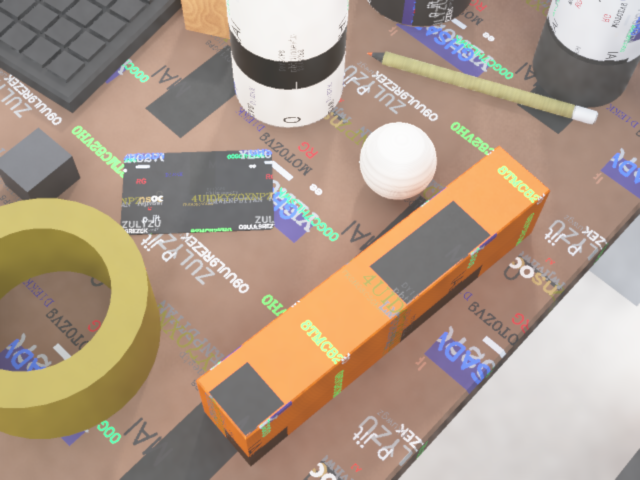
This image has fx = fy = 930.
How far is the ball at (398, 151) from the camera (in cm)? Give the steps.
Real size ≈ 4.1 cm
Edges: (398, 123), (398, 199)
Size in the image = 199 - 123 = 76 px
Distance from the camera = focal length · real size / size in the image = 930 · 4.1 / 76 = 50.2 cm
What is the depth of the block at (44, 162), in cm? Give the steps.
Real size ≈ 3.7 cm
Edges: (12, 190), (63, 148)
Size in the image = √((63 - 12)² + (190 - 148)²) = 66 px
Distance from the camera = focal length · real size / size in the image = 930 · 3.7 / 66 = 52.1 cm
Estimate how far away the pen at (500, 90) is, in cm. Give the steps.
Real size ≈ 14.3 cm
Edges: (368, 53), (596, 118)
Size in the image = √((596 - 368)² + (118 - 53)²) = 237 px
Distance from the camera = focal length · real size / size in the image = 930 · 14.3 / 237 = 56.1 cm
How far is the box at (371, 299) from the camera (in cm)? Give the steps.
Real size ≈ 20.6 cm
Edges: (218, 427), (527, 170)
Size in the image = √((527 - 218)² + (427 - 170)²) = 402 px
Distance from the camera = focal length · real size / size in the image = 930 · 20.6 / 402 = 47.7 cm
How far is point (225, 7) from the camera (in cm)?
56.3
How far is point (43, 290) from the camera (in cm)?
50.1
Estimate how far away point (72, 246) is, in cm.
47.8
